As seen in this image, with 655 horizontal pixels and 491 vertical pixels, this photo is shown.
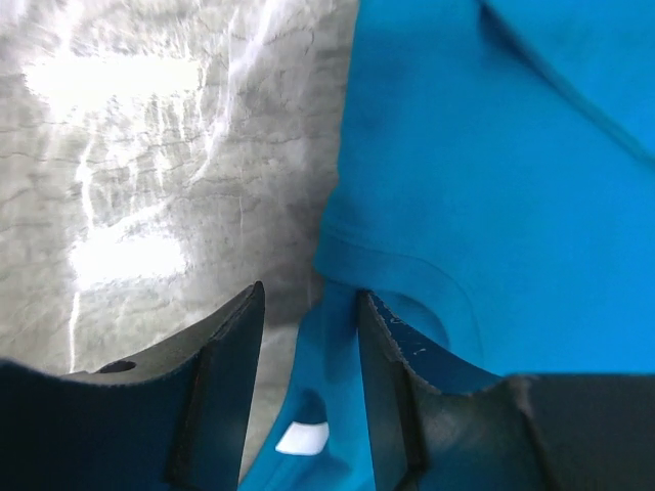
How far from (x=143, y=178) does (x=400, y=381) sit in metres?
0.109

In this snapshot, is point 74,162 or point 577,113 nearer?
point 74,162

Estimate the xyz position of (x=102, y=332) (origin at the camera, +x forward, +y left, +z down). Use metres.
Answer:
(0.151, 0.085, 0.032)

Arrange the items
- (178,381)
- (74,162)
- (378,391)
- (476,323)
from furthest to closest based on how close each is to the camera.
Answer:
1. (476,323)
2. (74,162)
3. (378,391)
4. (178,381)

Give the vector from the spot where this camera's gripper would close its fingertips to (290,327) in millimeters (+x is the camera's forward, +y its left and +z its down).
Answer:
(15, 9, 15)

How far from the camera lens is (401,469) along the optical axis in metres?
0.070

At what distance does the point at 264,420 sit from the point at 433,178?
127 millimetres

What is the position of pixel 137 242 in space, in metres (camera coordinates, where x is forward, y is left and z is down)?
(0.142, 0.067, -0.002)

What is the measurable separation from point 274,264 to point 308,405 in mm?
66

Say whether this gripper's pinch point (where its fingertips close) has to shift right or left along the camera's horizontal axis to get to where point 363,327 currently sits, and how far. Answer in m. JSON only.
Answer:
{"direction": "right", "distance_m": 0.018}

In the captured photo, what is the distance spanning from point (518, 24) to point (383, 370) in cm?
12.3

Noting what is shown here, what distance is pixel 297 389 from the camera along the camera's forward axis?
6.81 inches

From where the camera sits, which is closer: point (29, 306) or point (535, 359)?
point (29, 306)

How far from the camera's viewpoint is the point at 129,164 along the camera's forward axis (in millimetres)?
132

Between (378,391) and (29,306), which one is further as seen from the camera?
(29,306)

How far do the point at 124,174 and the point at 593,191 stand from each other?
181 millimetres

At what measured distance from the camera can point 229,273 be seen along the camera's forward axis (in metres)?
0.152

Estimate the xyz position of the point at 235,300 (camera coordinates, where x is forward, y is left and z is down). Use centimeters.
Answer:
(12.7, 2.9, 1.7)

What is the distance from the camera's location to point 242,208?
144mm

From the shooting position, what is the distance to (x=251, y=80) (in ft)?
0.426

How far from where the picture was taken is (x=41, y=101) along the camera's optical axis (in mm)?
121

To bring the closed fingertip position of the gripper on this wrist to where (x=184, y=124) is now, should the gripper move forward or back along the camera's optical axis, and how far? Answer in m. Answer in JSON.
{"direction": "back", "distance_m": 0.018}

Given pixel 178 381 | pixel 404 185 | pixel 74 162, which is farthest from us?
pixel 404 185

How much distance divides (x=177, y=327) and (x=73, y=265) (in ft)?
0.141

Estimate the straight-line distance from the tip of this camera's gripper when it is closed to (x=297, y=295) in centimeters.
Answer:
1.2

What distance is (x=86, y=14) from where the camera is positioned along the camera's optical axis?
0.116 meters

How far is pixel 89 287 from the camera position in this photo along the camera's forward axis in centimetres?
14.4
